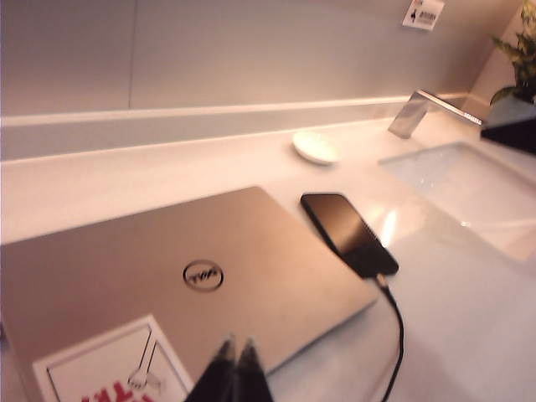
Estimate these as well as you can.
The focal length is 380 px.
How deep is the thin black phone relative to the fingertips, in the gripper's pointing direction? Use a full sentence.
The gripper's remaining advance to be level with the thin black phone is 37.2 cm.

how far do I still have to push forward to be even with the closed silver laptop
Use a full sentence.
The forward offset of the closed silver laptop from the gripper's fingertips along the gripper's pointing direction is 21.9 cm.

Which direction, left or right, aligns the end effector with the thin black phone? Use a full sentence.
With respect to the fingers, the thin black phone is located on the right.

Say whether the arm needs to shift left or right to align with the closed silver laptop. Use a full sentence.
The lateral correction needed for the closed silver laptop is to the left.

